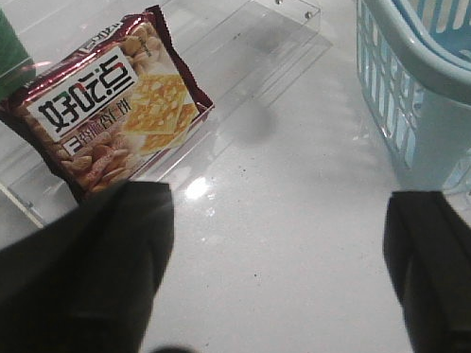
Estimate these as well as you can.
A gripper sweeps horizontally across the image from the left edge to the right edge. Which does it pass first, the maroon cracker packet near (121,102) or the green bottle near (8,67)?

the green bottle

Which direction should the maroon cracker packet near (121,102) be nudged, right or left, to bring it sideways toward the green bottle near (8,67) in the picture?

left

